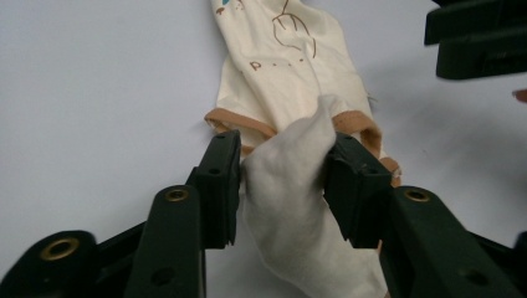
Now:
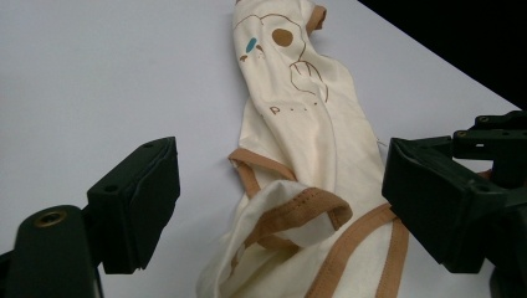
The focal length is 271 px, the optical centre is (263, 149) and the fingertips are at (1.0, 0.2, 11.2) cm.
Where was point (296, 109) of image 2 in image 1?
[279, 65]
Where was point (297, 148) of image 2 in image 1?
[280, 105]
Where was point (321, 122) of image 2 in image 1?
[307, 78]
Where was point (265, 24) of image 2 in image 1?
out of view
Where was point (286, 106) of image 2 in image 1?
[268, 61]
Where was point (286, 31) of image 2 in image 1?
out of view
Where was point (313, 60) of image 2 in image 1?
[299, 11]
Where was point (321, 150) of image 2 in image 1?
[306, 107]
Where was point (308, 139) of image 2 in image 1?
[293, 96]
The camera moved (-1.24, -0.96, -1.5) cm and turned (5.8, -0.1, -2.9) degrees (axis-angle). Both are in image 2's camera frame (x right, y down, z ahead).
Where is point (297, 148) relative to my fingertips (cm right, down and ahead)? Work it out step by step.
In image 1: (280, 105)
Lens distortion: small
Corrected for the turn = (280, 105) rotated by (-5.8, 0.1, 2.9) degrees = (282, 134)
Disparity in x = 282 - 297 = -15 px
Pixels from centre = 282 - 263 = 19 px
Depth = (focal length * move right - pixels from centre * move ahead) / disparity = (271 * (-1.24) - 19 * (-1.5)) / (-15) = (-336.04 - (-28.5)) / (-15) = -307.54 / (-15) = 20.5 cm
Right of the camera = (x - centre x) * depth / focal length = (297 - 263) * 20.5 / 271 = 2.6 cm
Down from the camera = (y - centre y) * depth / focal length = (148 - 149) * 20.5 / 271 = -0.1 cm
From the fingertips = (right, down, depth) - fingertips = (2.6, -0.1, 20.5) - (1.0, 0.2, 11.2) = (1.6, -0.3, 9.3) cm
Between the fingers? no
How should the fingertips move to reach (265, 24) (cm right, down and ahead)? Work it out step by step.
In image 1: out of view, so can't triangulate
Depth by eye ~ 27.6 cm
Right of the camera = (x - centre x) * depth / focal length = (265 - 263) * 27.6 / 271 = 0.2 cm
Down from the camera = (y - centre y) * depth / focal length = (24 - 149) * 27.6 / 271 = -12.7 cm
From the fingertips = (right, down, depth) - fingertips = (0.2, -12.7, 27.6) - (1.0, 0.2, 11.2) = (-0.8, -12.9, 16.4) cm
Between the fingers? no
